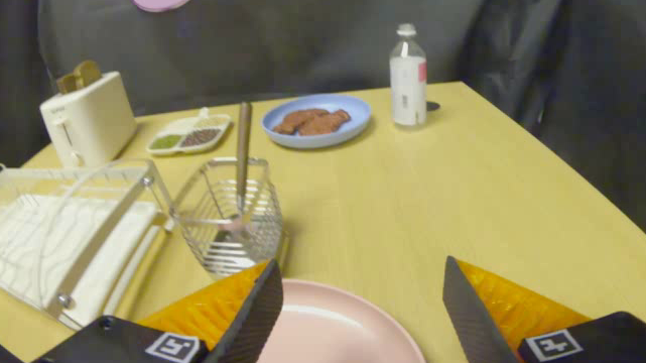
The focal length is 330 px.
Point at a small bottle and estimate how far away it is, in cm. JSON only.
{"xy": [405, 56], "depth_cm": 52.6}
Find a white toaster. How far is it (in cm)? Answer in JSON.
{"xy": [87, 114], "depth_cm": 45.1}
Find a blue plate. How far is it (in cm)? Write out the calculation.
Pixel: (329, 102)
Edge pixels: (263, 127), (370, 115)
Span in the image = sqrt((370 - 263)^2 + (127 - 115)^2) = 108 px
True span: about 20.6 cm
Distance from the camera = focal length * true span / span in the image = 330 * 20.6 / 108 = 62.9 cm
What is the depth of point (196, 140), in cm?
57.0
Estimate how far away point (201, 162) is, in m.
0.527
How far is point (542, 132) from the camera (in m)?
1.009
